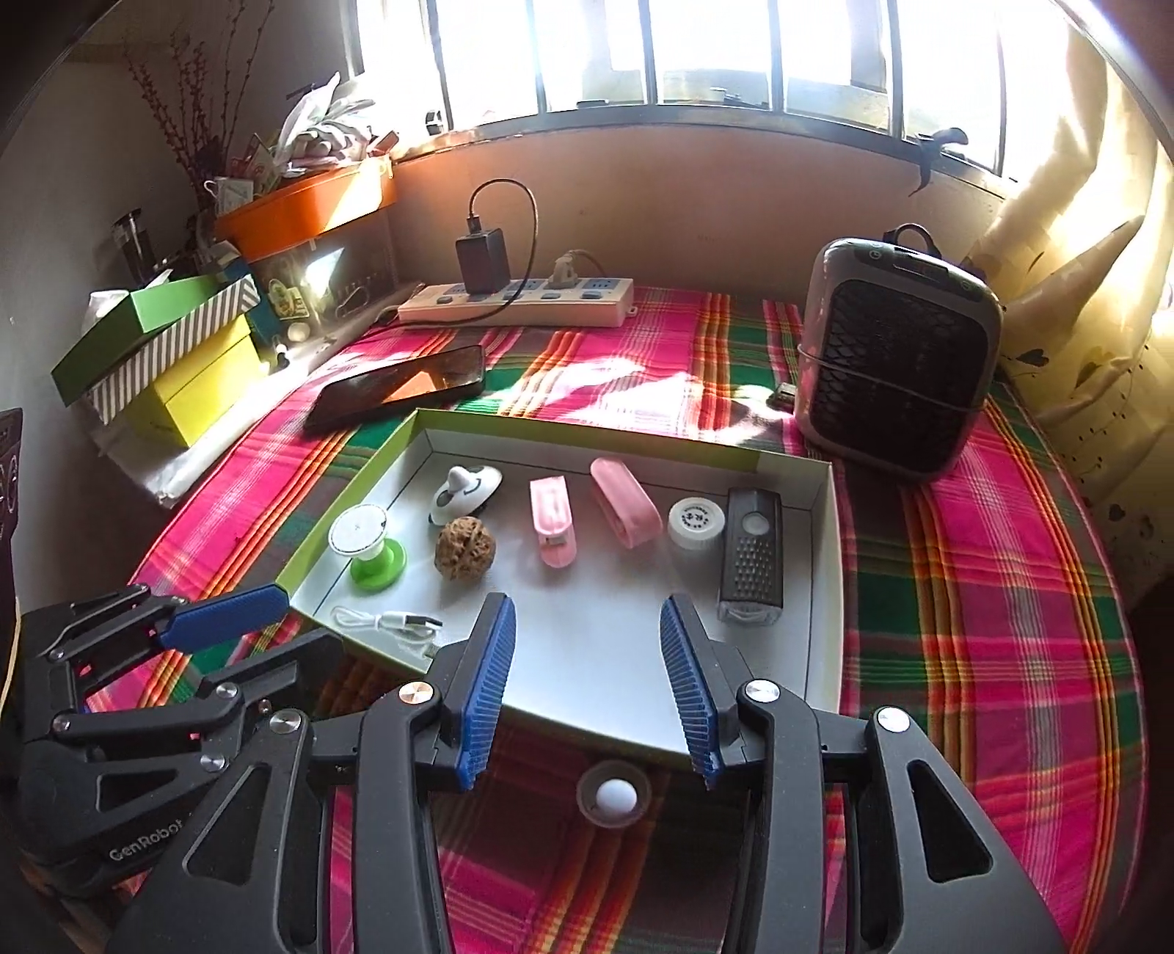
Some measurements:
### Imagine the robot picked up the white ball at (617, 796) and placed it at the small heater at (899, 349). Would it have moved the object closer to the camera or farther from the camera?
Farther.

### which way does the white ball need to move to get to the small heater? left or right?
Right.

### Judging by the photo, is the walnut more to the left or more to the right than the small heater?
Left.

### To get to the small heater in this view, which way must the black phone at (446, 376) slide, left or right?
Right.

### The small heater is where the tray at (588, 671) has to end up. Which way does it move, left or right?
Right.

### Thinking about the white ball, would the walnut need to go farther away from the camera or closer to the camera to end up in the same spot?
Closer.

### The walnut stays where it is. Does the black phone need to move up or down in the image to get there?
Down.

